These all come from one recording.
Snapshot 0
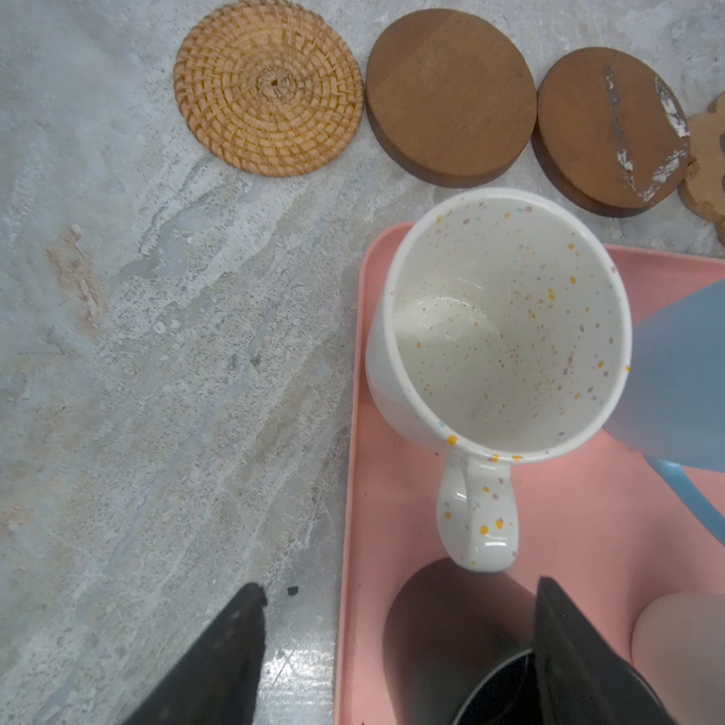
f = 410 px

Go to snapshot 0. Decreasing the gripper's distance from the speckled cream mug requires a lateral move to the right.
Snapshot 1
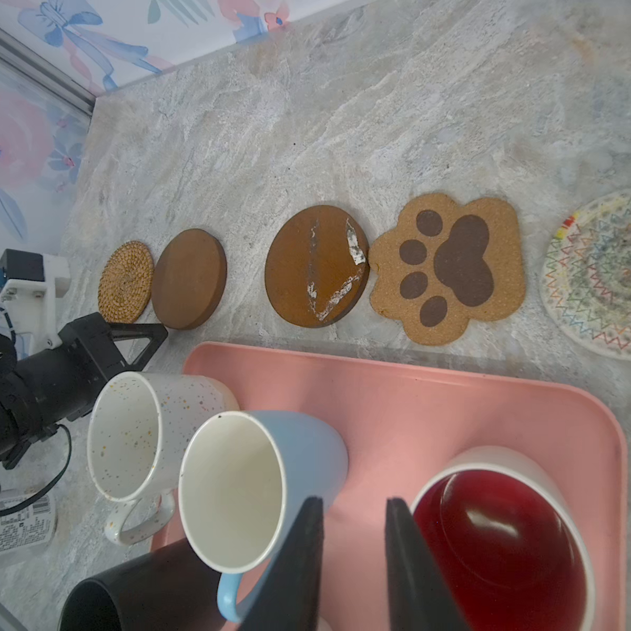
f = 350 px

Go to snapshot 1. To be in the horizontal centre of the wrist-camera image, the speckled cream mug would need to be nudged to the right.
